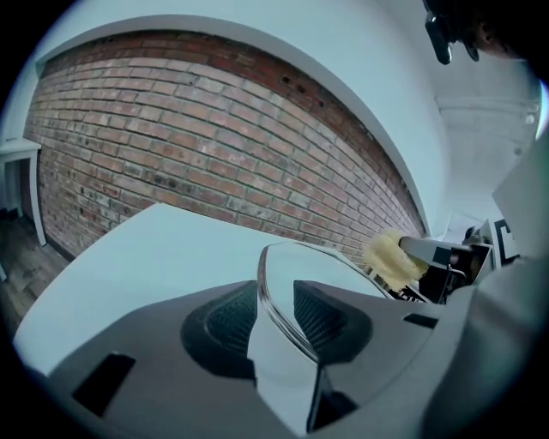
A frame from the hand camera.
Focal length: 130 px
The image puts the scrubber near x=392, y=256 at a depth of 15 centimeters.
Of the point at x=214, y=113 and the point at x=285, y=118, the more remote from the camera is the point at x=285, y=118.
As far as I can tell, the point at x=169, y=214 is 29 centimeters from the camera.
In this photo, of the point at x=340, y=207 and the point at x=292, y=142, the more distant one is the point at x=340, y=207.
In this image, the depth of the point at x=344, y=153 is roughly 59 centimeters.
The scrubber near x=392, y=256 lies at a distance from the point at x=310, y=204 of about 49 centimeters.
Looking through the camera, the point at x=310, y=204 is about 63 centimeters away.
